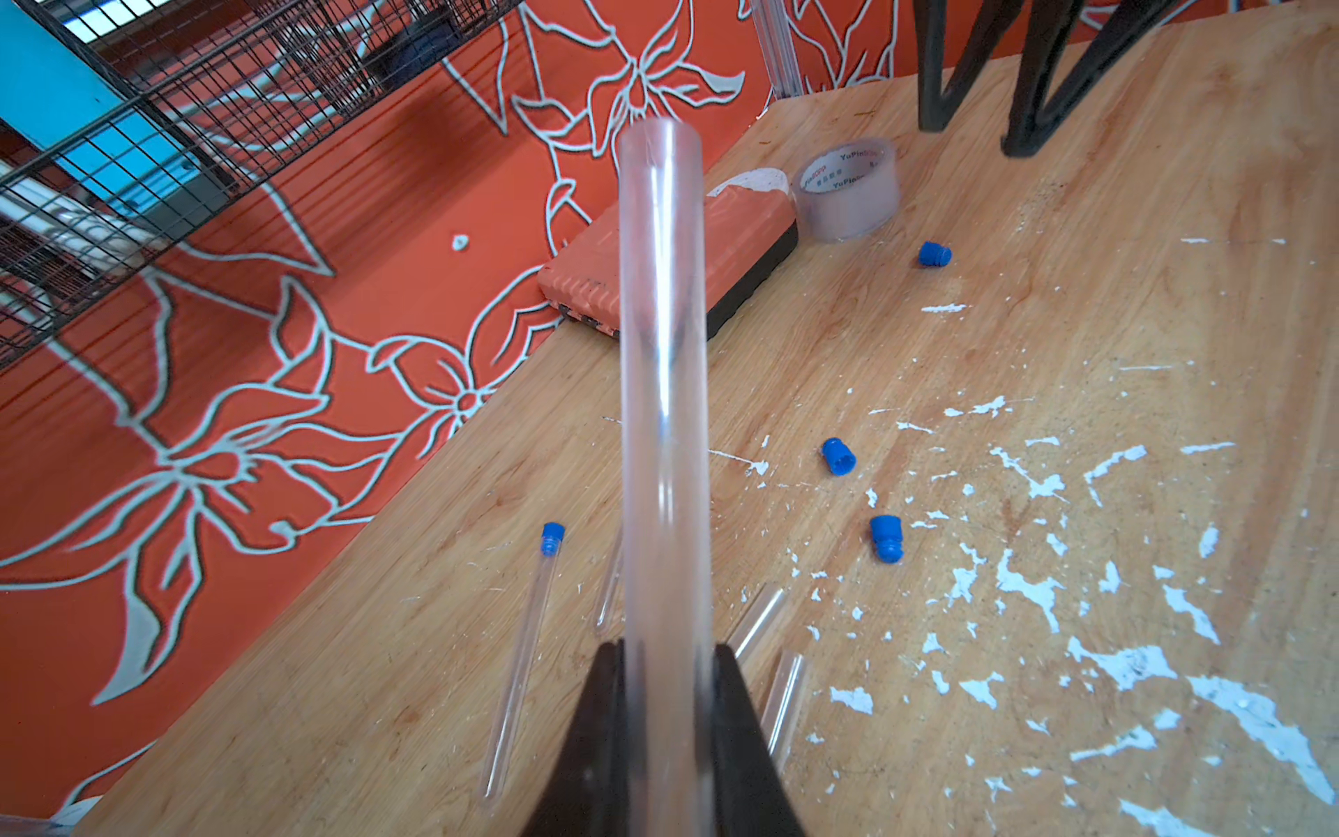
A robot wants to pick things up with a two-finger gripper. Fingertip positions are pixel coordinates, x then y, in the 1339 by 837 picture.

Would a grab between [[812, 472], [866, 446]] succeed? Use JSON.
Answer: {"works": true}

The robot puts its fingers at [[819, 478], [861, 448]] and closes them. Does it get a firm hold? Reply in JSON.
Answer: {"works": true}

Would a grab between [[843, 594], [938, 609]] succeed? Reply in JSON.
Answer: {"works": false, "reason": "misses"}

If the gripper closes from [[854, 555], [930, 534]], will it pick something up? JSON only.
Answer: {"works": true}

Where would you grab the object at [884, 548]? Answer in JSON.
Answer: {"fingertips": [[856, 549], [925, 538]]}

